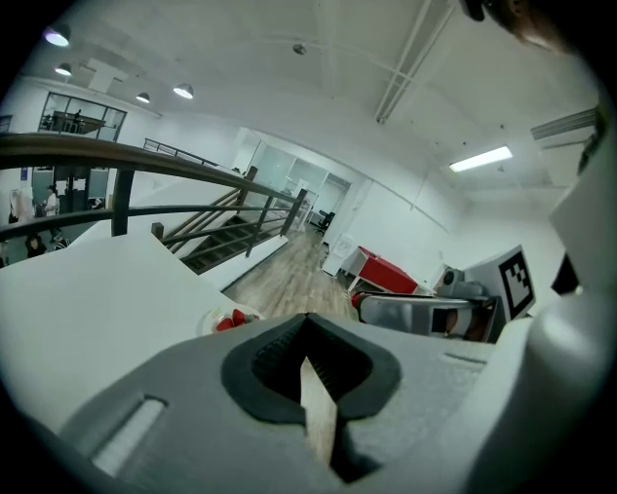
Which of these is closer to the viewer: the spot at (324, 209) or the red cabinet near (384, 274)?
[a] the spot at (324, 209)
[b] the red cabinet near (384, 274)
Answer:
[b] the red cabinet near (384, 274)
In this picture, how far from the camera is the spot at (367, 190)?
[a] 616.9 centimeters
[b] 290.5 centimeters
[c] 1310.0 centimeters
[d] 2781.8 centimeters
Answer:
[b] 290.5 centimeters
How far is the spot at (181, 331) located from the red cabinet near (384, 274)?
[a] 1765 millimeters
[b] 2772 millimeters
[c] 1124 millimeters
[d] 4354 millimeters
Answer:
[b] 2772 millimeters
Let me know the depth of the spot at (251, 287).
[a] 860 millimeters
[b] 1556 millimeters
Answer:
[b] 1556 millimeters
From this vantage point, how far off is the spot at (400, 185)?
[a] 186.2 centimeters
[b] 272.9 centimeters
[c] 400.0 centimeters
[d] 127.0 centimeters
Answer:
[b] 272.9 centimeters
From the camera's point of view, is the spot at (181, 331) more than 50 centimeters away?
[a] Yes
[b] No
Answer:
[b] No
